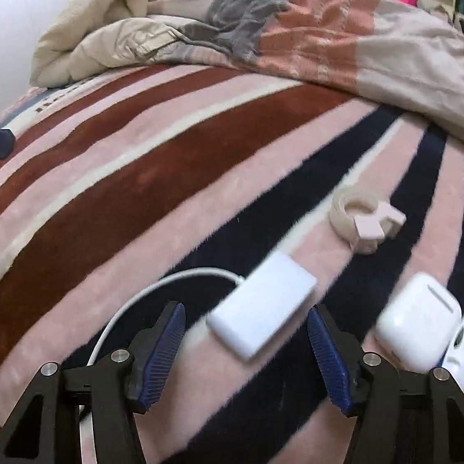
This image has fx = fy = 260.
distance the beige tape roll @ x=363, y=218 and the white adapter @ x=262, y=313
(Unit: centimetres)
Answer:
approx. 8 cm
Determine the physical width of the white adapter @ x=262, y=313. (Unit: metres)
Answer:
approx. 0.03 m
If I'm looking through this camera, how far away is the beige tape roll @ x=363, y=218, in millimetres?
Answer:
approx. 132 mm
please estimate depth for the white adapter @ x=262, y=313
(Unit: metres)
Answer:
approx. 0.11 m
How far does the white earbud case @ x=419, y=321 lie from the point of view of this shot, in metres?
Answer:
approx. 0.09 m
